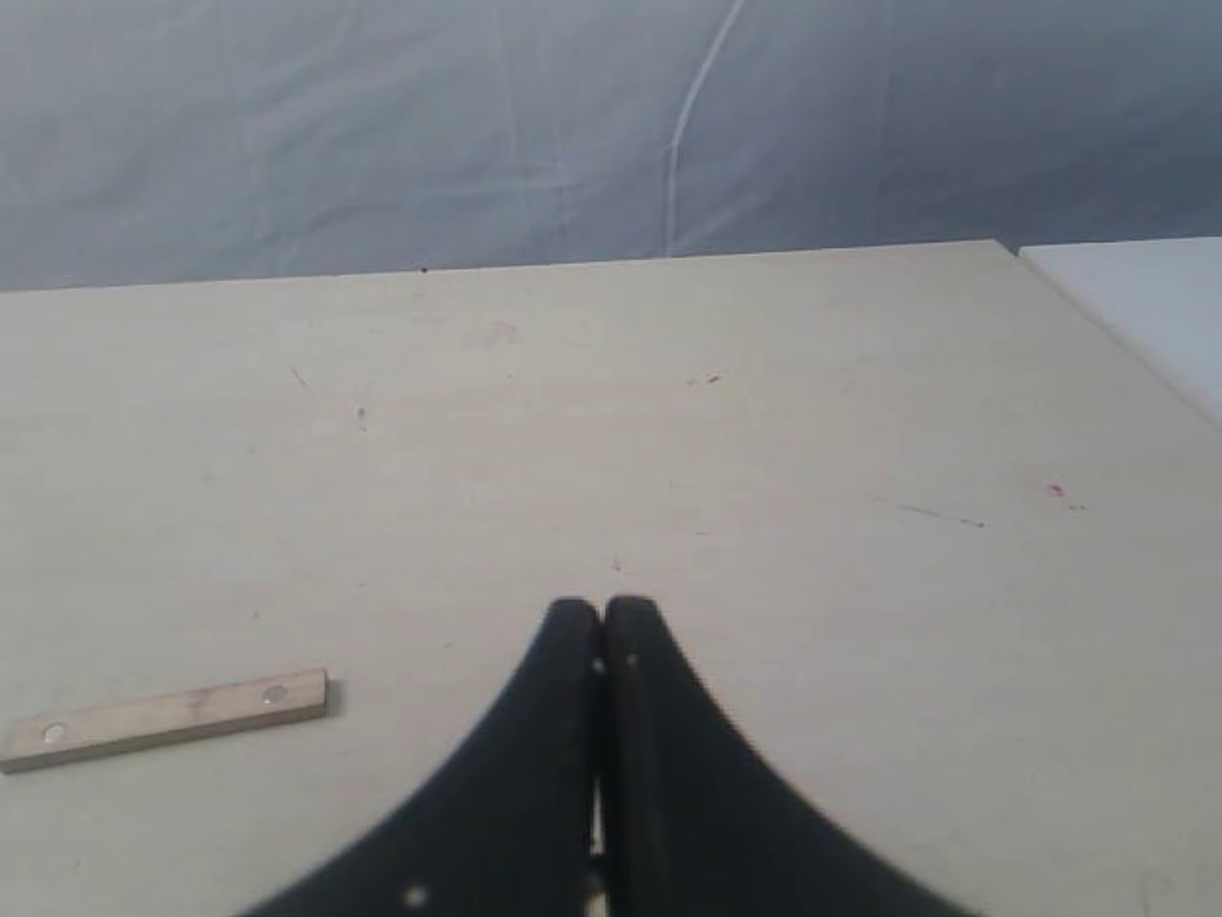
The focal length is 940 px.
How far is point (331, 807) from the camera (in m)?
0.313
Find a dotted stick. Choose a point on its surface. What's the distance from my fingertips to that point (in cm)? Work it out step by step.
Where the fingertips would meet: at (604, 670), depth ≈ 12.0 cm
Dotted stick: at (165, 717), depth ≈ 33.8 cm
Ahead = object depth − fingertip depth = 33.8 − 12.0 = 21.8 cm
Right of the fingertips ≈ -15.7 cm
Down from the fingertips ≈ 7.4 cm
Distance = √(ahead² + right² + down²) = √(21.8² + (-15.7)² + 7.4²) = 27.9 cm
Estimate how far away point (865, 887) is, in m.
0.061
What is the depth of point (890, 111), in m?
0.774
